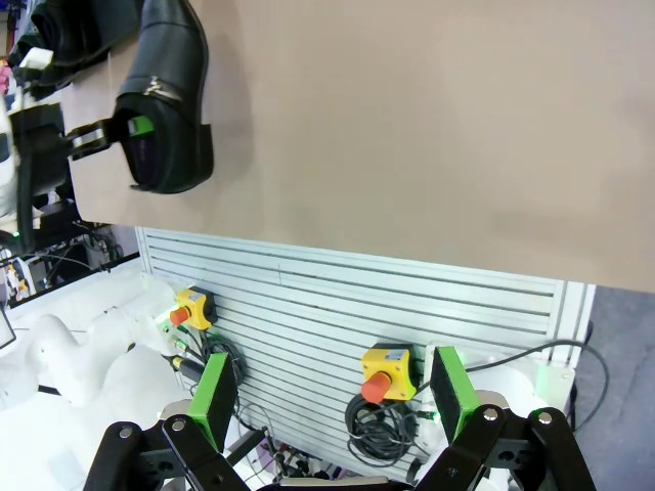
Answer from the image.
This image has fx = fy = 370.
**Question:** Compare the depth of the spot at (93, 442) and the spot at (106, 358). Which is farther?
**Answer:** The spot at (93, 442) lies farther out.

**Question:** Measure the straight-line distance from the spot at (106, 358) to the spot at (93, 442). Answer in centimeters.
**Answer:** They're about 52.9 centimeters apart.

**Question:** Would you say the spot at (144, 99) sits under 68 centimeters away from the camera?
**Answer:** yes

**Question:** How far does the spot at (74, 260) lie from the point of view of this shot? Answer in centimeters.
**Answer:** The camera is 286.2 centimeters from the spot at (74, 260).

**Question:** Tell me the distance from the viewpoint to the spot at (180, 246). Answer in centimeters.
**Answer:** 85.5 centimeters from the camera.

